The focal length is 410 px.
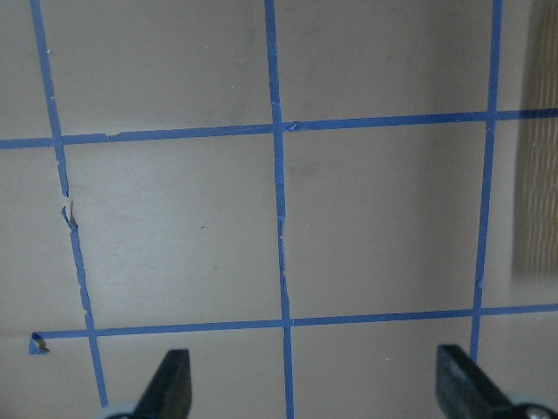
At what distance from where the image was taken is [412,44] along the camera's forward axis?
0.422 metres

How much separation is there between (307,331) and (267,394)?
104 millimetres

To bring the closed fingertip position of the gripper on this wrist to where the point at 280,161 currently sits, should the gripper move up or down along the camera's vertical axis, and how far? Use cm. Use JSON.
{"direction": "up", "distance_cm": 11.3}

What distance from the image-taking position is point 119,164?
448 millimetres

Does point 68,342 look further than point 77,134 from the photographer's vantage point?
Yes

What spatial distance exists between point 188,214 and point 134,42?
0.620 feet

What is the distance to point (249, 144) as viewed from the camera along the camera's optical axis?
1.458 ft

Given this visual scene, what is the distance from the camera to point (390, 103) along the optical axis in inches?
17.16

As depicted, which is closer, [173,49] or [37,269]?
[173,49]

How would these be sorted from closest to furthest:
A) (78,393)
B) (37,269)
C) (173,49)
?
(173,49) < (37,269) < (78,393)

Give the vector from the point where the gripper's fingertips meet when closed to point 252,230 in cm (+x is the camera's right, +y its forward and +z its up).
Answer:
(-4.5, 30.9, 3.6)

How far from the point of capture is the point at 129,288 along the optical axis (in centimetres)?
48.4

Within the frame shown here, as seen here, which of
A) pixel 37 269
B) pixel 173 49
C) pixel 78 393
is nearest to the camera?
pixel 173 49

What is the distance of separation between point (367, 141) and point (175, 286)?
0.280m

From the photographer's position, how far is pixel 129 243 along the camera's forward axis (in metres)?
0.470

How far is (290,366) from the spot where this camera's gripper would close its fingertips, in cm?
38.2

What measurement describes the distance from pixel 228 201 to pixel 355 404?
12.49 inches

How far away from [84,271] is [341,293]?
307 mm

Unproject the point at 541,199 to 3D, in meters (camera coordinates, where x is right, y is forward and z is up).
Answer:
(0.302, 0.465, 0.013)

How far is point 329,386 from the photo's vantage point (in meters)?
0.524

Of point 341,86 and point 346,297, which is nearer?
point 341,86

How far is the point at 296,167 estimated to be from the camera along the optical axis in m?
0.452

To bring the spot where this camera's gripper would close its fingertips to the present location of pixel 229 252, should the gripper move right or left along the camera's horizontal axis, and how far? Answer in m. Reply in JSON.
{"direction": "left", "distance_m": 0.072}

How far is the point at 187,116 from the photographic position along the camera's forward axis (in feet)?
1.430

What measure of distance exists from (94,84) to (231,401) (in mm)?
416

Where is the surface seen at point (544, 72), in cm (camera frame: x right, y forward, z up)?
(28.2, 43.0, 14.9)

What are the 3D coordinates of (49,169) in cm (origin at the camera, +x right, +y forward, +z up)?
(-25.6, 44.7, 4.6)
